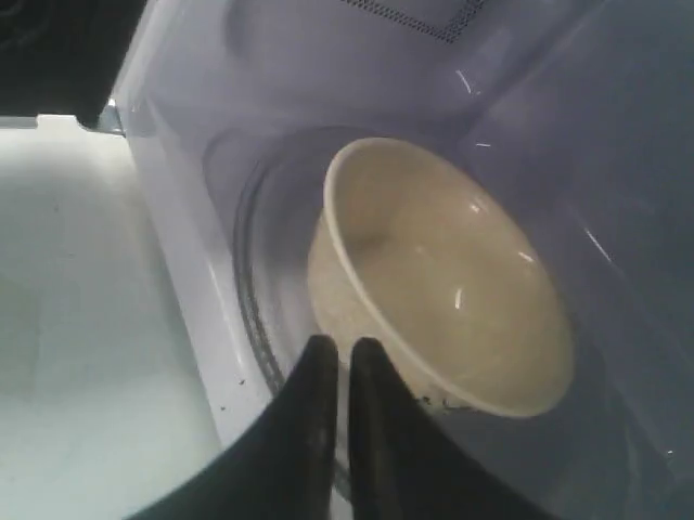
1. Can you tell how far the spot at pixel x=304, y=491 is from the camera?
64 millimetres
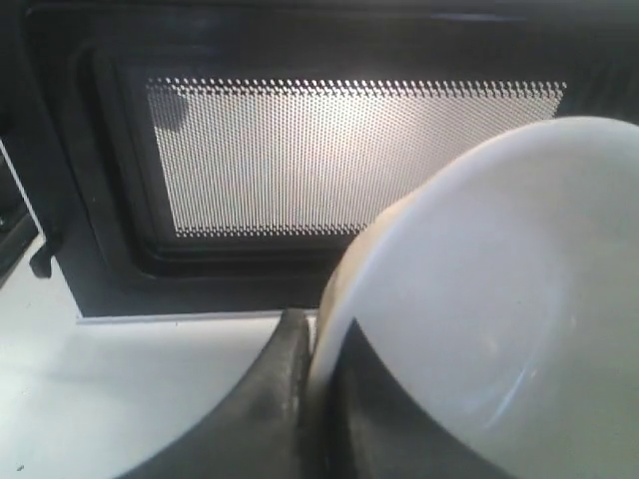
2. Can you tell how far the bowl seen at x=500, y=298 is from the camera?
160 millimetres
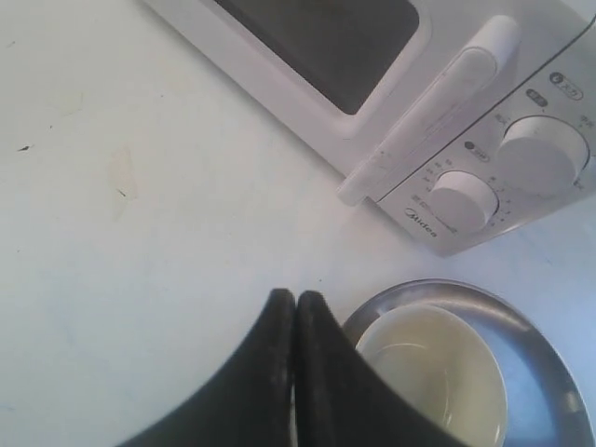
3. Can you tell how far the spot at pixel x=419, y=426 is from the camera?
65 millimetres
